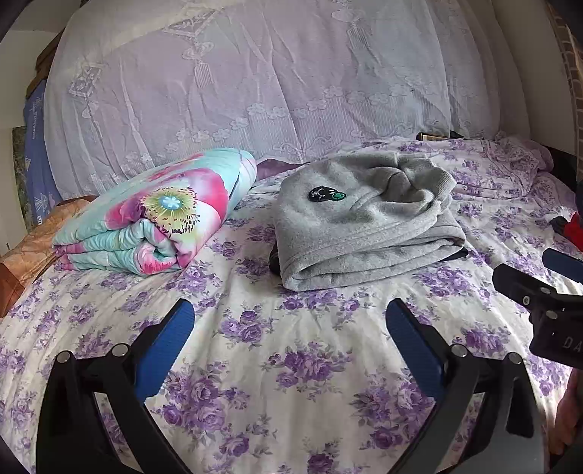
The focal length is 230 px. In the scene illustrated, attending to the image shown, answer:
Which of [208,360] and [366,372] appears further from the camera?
[208,360]

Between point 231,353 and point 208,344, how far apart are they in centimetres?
2.6

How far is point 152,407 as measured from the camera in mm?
122

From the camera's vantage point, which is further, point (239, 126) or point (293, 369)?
point (239, 126)

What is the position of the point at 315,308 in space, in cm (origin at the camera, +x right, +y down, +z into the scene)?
(2.5, 7.3, 23.0)

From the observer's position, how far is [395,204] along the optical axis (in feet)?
0.79

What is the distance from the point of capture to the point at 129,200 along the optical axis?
0.29 meters

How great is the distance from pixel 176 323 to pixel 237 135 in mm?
625

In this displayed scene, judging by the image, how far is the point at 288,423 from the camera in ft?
0.41

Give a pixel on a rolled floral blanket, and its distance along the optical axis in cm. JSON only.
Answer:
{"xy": [147, 219], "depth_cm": 28.1}

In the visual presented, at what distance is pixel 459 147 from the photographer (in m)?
0.48

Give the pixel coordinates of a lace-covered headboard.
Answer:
[272, 82]

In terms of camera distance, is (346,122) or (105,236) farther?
(346,122)

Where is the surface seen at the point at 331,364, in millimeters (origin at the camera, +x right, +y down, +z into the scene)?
(33, 104, 167)

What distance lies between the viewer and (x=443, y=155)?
1.576 ft

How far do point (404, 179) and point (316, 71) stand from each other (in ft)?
1.50

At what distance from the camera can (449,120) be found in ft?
1.61

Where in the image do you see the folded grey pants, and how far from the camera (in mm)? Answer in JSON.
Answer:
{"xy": [363, 230], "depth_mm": 228}

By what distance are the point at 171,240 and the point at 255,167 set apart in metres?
0.39

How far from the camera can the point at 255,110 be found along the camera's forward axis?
577mm
